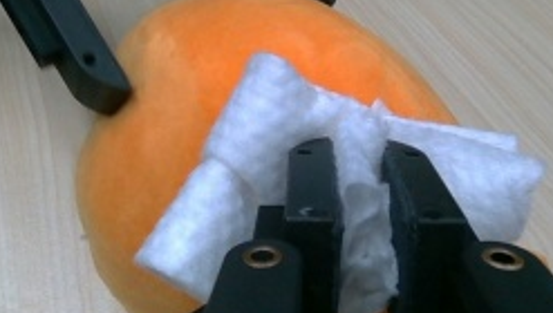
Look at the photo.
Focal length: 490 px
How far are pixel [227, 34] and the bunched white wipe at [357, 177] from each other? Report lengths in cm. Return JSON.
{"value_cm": 5.1}
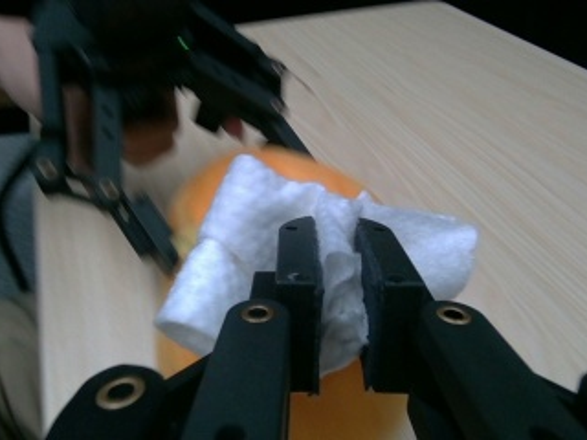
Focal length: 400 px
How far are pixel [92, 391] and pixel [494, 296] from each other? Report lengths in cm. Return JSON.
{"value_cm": 24.2}
